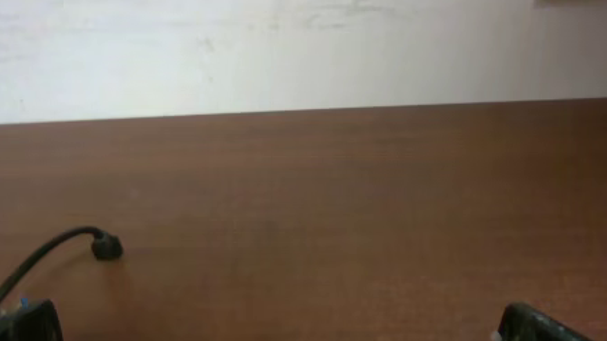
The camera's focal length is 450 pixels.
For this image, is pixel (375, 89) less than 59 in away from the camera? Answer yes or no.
Yes.

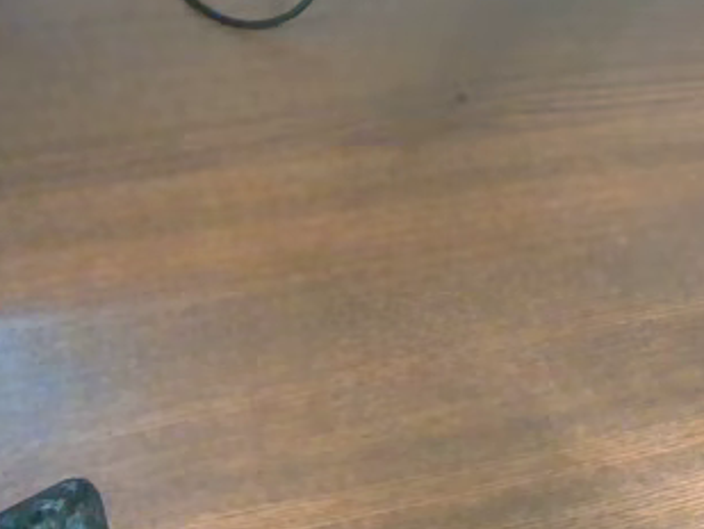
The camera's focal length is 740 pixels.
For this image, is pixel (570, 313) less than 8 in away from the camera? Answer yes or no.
No.

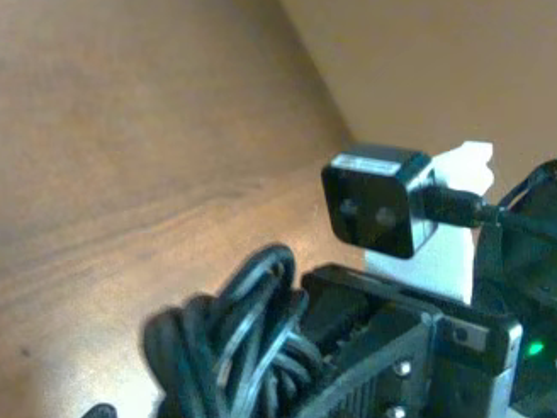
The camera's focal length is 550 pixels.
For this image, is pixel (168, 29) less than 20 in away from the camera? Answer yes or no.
No.

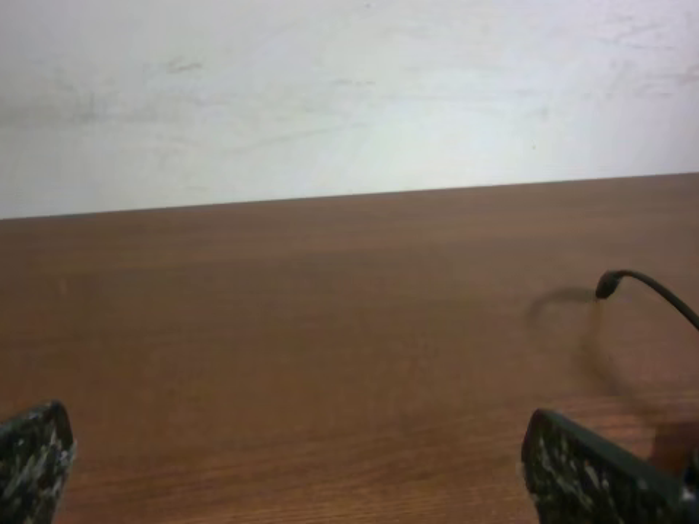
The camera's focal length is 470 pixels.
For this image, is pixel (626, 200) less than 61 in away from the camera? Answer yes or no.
Yes.

